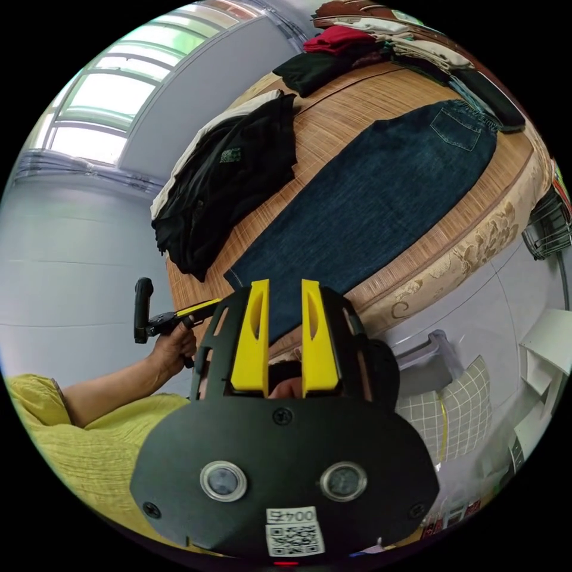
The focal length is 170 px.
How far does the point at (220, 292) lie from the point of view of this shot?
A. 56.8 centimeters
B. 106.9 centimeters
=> A
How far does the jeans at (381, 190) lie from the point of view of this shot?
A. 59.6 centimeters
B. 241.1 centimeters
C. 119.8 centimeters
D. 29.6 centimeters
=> D
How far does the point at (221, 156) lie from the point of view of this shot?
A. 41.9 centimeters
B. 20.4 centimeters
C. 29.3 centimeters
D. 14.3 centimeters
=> A
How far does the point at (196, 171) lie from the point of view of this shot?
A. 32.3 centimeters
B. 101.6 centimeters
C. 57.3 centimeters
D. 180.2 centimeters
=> C
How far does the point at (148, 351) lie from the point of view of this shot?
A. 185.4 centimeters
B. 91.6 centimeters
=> B
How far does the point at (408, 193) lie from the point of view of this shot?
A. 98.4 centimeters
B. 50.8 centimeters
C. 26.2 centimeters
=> C
